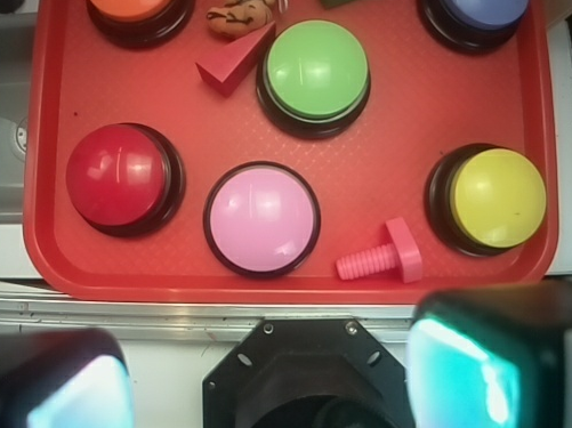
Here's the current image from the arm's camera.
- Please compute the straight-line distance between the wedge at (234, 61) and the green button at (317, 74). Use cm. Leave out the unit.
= 5.9
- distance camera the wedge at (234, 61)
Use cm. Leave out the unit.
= 26.0
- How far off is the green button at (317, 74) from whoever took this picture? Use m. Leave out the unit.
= 0.257
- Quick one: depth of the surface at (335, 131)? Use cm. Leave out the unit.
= 27.9
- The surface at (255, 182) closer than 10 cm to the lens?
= no
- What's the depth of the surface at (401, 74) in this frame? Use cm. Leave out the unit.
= 29.8
